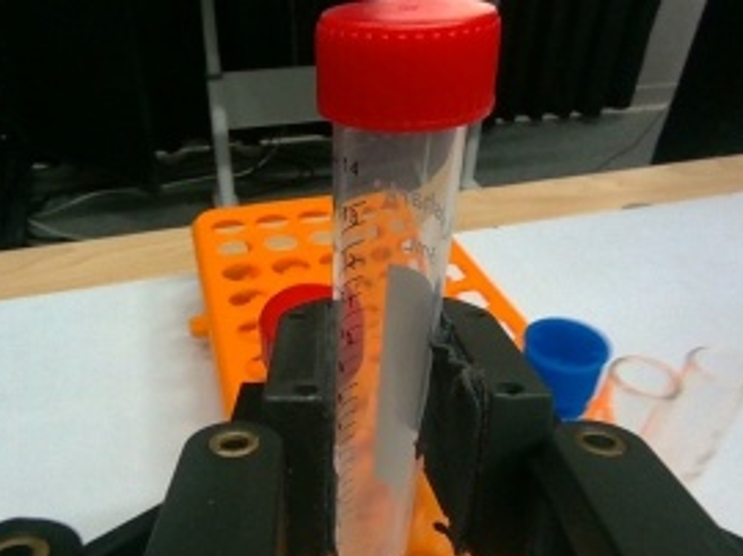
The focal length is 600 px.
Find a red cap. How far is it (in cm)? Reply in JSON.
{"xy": [408, 50], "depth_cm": 6.0}
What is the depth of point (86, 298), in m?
0.337
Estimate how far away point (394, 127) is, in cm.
6.2
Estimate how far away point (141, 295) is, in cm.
34.1
